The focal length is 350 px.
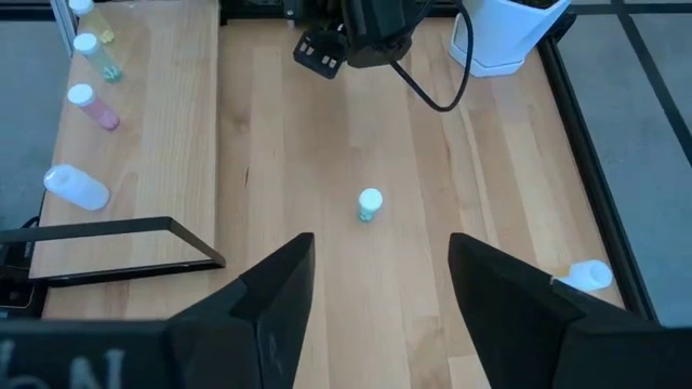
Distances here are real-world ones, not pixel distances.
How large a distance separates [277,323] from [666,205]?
2.00 meters

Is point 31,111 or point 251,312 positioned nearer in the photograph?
point 251,312

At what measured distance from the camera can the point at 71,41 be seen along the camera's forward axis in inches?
19.95

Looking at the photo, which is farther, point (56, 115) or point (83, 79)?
point (56, 115)

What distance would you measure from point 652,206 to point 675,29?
3.758 ft

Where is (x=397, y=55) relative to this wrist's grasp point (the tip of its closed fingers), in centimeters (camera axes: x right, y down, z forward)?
(4.0, -14.9, 22.5)

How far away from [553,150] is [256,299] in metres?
0.58

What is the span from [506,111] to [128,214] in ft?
1.81

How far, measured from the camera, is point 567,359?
58 mm

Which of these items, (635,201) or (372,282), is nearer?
(372,282)

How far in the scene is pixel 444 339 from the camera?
420 mm

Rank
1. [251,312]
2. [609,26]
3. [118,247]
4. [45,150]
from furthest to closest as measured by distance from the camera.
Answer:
1. [609,26]
2. [45,150]
3. [118,247]
4. [251,312]

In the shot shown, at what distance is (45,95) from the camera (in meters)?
1.48

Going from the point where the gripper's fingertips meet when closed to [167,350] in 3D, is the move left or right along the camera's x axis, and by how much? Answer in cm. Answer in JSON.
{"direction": "left", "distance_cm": 2.9}

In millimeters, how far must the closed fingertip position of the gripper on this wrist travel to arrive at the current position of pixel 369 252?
350

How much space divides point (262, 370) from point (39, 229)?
286 mm

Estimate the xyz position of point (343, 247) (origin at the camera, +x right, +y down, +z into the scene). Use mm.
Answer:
(-2, 73, 453)

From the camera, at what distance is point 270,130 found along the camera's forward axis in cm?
51.0

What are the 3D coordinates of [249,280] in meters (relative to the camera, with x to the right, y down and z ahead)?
(-0.020, 0.019, 0.074)

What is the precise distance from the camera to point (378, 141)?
0.51 metres

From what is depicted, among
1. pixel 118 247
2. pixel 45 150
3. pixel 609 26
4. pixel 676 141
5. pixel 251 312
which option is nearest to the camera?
pixel 251 312

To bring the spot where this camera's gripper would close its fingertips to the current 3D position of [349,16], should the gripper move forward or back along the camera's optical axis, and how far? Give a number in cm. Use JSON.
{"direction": "forward", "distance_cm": 19.9}

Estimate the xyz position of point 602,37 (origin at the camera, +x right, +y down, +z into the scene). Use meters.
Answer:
(1.383, -0.827, 1.841)

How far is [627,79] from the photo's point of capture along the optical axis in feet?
5.71

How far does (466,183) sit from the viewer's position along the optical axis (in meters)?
0.50

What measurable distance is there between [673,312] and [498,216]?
1414mm

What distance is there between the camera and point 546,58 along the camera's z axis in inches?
22.91
